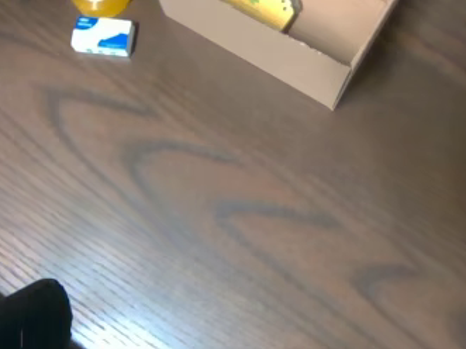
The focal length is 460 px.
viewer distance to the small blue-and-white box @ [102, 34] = 42.8 centimetres.
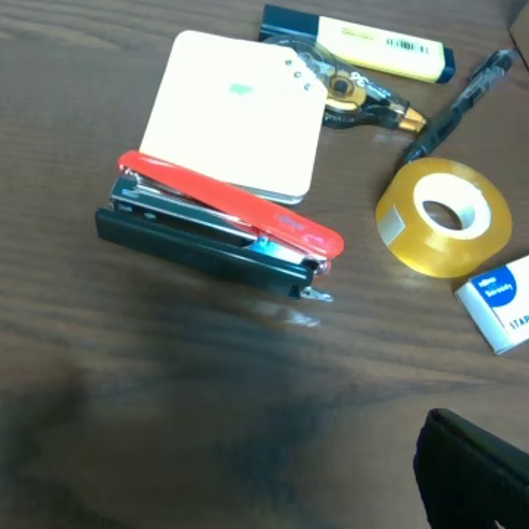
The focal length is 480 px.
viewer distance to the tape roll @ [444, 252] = 20.5 centimetres.
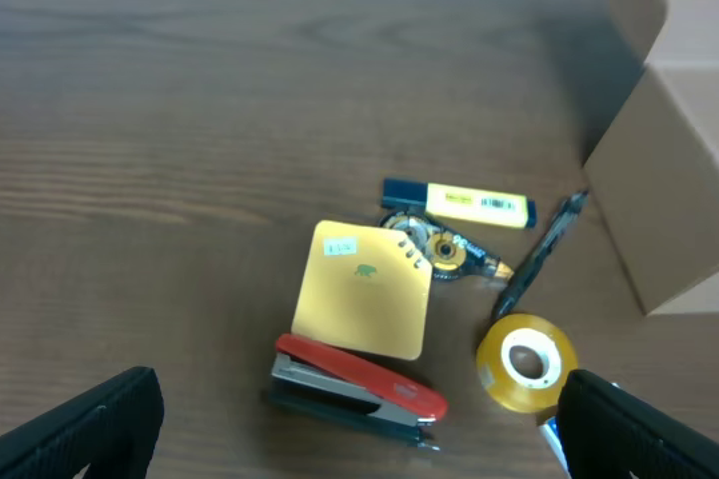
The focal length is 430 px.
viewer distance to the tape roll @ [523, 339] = 26.2 centimetres.
